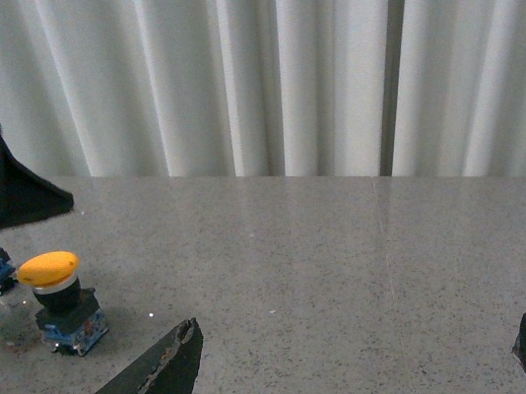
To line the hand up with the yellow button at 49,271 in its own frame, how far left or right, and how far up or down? 19.8 cm left, then 8.8 cm down.
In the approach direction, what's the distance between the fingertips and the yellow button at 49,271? About 15.3 cm.
